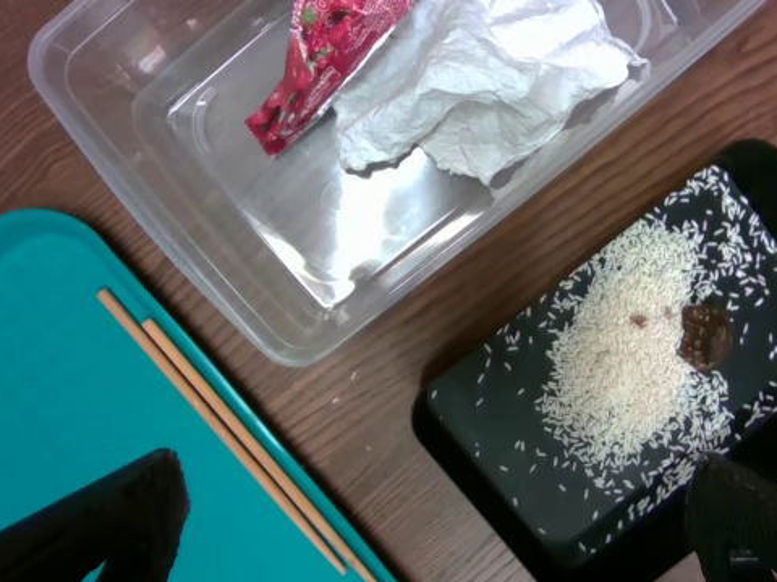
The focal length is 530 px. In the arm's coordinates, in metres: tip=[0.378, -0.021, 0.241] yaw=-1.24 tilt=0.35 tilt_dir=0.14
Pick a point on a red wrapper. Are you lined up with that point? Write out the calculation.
Red wrapper: pixel (339, 26)
Going straight down, the gripper lands at: (409, 309)
Offset right in the picture ≈ -0.040 m
Offset up in the picture ≈ 0.161 m
Picture right, in the arm's axes = (cos(yaw), sin(yaw)) = (cos(-1.24), sin(-1.24)) = (0.325, -0.946)
Picture up, in the arm's axes = (-sin(yaw), cos(yaw)) = (0.946, 0.325)
Move = offset right × picture right + offset up × picture up = -0.040 × (0.325, -0.946) + 0.161 × (0.946, 0.325) = (0.139, 0.090) m
New position = tip + move = (0.378, -0.021) + (0.139, 0.090) = (0.517, 0.069) m
Distance to move = √(0.139² + 0.090²) = 0.166 m
Lined up (within 0.02 m)? 0.166 ≥ 0.02, so no
